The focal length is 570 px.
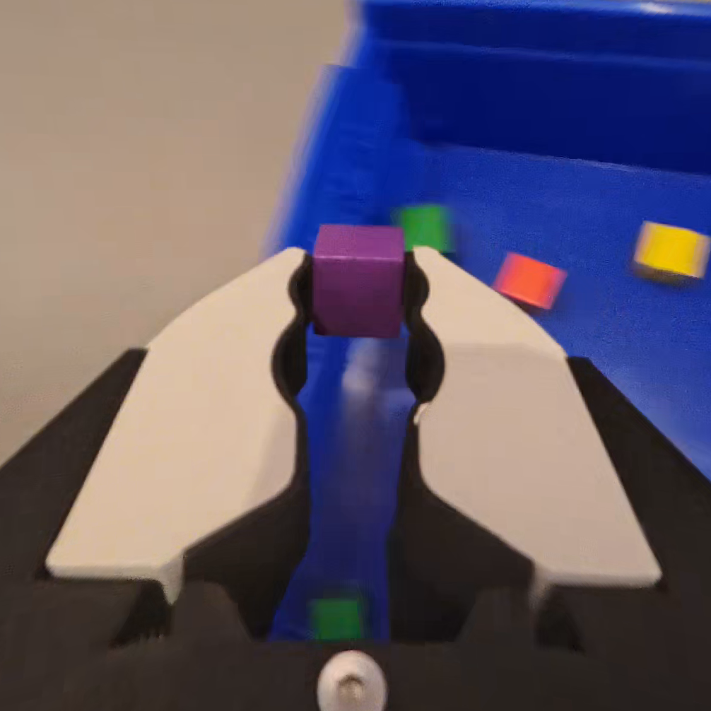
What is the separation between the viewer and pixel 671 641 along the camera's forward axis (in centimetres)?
6.0

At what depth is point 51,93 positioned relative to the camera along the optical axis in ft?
1.24

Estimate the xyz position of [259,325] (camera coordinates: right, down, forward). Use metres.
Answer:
(-0.017, -0.006, 0.100)

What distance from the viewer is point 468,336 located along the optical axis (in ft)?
0.32

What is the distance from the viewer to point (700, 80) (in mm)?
213

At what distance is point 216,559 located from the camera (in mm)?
68

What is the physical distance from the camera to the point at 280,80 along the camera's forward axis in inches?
13.27

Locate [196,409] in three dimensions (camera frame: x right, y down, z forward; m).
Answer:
(-0.023, 0.007, 0.084)

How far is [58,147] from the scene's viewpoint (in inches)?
14.51

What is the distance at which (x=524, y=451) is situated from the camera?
0.258ft

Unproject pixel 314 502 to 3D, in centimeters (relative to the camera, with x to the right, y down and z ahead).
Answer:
(-2.1, 7.2, 29.6)

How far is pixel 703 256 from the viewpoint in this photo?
0.27 meters
